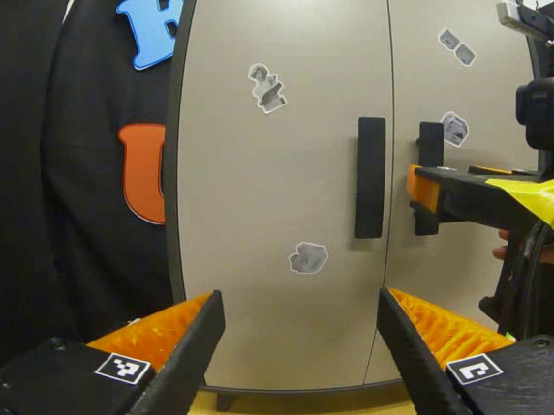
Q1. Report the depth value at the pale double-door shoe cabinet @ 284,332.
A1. Its depth is about 0.387 metres.

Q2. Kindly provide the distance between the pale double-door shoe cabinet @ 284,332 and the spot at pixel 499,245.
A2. It's about 0.335 metres.

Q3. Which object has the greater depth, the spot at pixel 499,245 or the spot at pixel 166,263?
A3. That would be the spot at pixel 166,263.

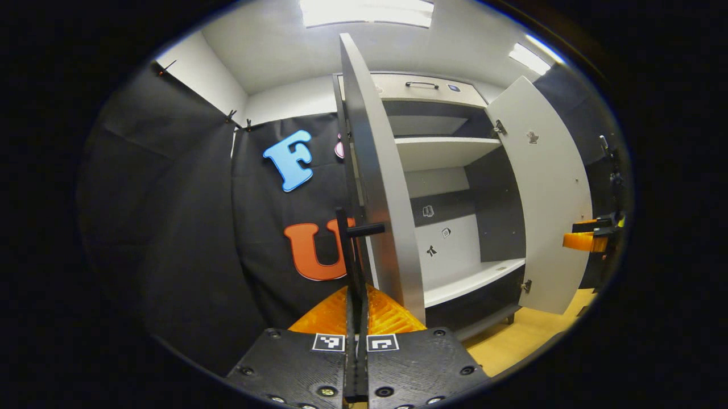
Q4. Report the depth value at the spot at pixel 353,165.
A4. Its depth is about 0.324 metres.

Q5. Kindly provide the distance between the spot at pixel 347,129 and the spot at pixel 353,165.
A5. It's about 0.092 metres.

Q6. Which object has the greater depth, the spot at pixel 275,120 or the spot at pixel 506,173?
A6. That would be the spot at pixel 275,120.

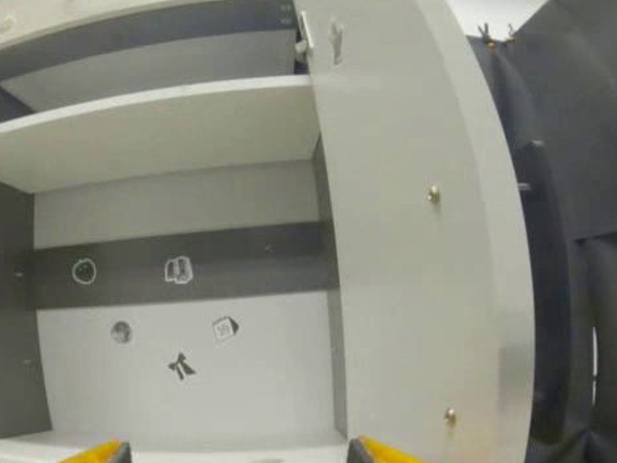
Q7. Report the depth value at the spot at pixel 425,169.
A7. Its depth is about 0.171 metres.

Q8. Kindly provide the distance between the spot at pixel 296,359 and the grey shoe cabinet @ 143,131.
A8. It's about 0.456 metres.

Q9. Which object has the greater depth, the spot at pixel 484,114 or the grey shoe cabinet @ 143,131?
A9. That would be the grey shoe cabinet @ 143,131.

